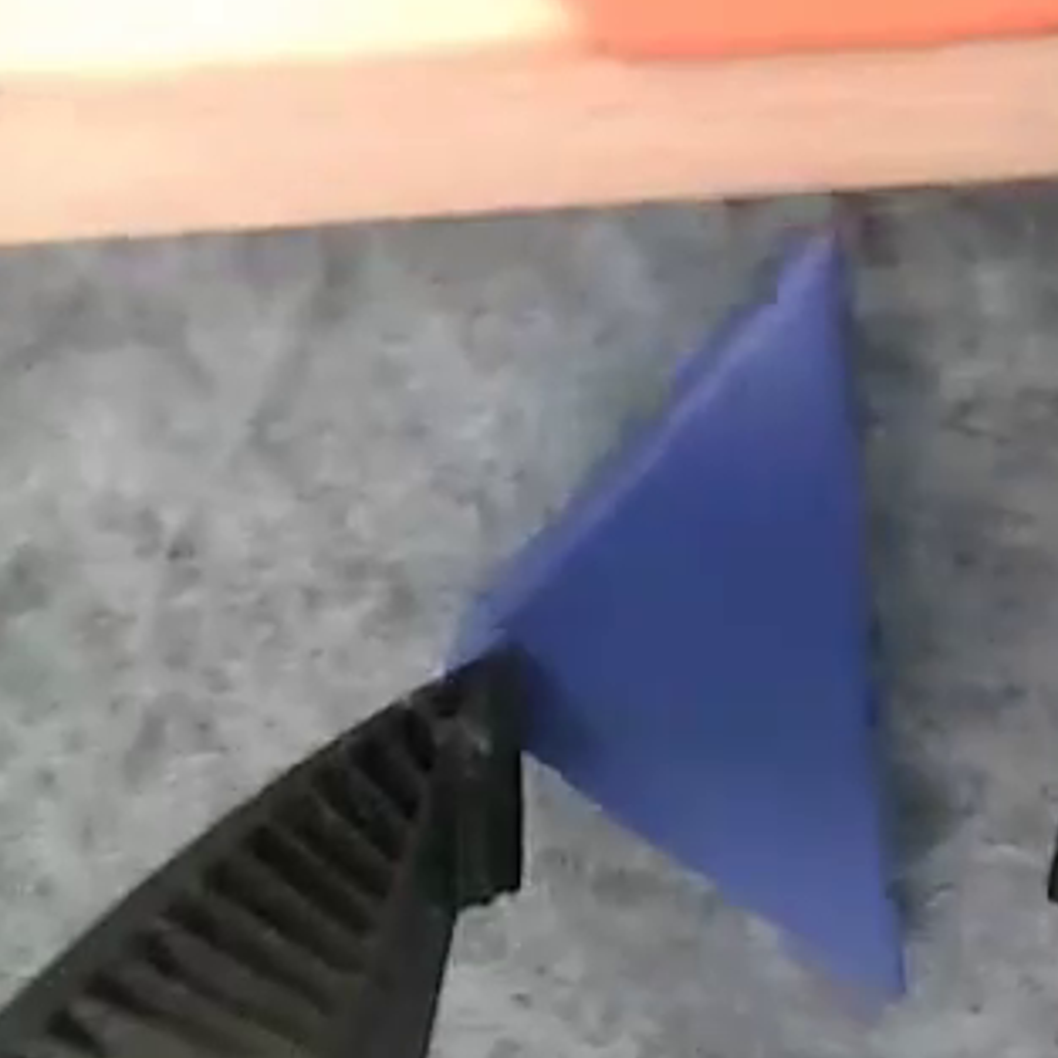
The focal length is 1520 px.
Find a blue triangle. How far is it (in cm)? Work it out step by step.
Location: (718, 569)
Endpoints: (456, 651), (871, 617)
Size in the image = sqrt((871 - 456)^2 + (651 - 617)^2) = 416 px
Real size ≈ 3.3 cm
Depth = focal length * real size / size in the image = 1520 * 3.3 / 416 = 12.1 cm
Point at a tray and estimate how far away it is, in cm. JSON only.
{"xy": [549, 147], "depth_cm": 10.3}
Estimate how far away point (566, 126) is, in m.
0.102
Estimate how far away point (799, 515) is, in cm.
11.1
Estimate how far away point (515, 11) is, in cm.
10.6
